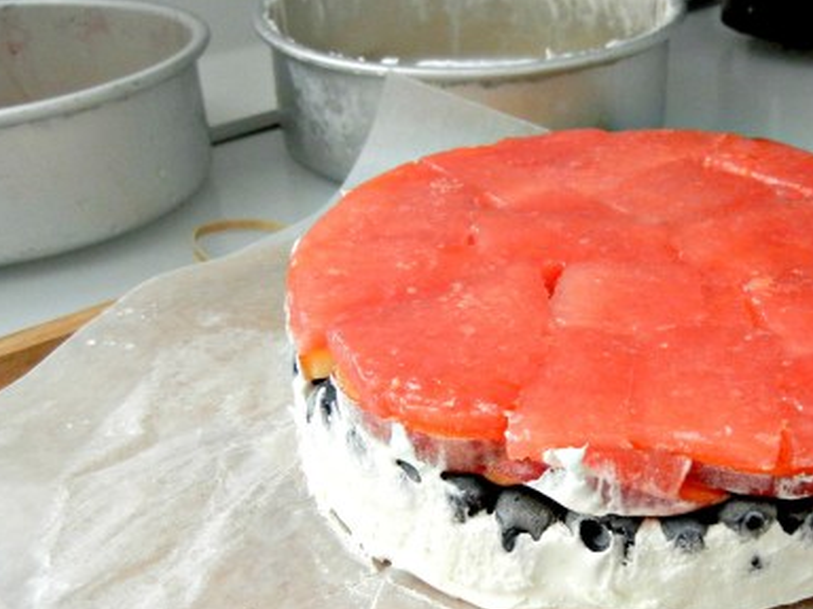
Q1. Estimate depth: the rubber band at column 229, row 229.
[A] 20.5 inches [B] 14.4 inches [C] 10.1 inches [D] 29.2 inches
A1. D

Q2. Need depth of the blueberry at column 604, row 531 from the camera.
[A] 18.9 inches [B] 37.9 inches
A2. A

Q3. how far away is the layered fruit cake at column 648, row 371 from the camera in this shot
[A] 19.0 inches [B] 9.3 inches
A3. A

Q4. For this image, is the camera closer to the surface at column 418, row 580 or not, when compared with the round metal cake pan at column 466, row 43?
[A] No [B] Yes
A4. B

Q5. Camera-to-surface at column 468, row 216 range?
[A] 22.1 inches [B] 15.1 inches
A5. A

Q6. What is the Euclidean distance between the blueberry at column 604, row 531 and the round metal cake pan at column 466, row 43?
[A] 7.8 inches [B] 33.1 inches [C] 3.8 inches [D] 16.1 inches
A6. D

Q7. How far does the camera sit from the surface at column 265, row 417?
[A] 41.7 inches [B] 75.6 inches [C] 23.0 inches
A7. C

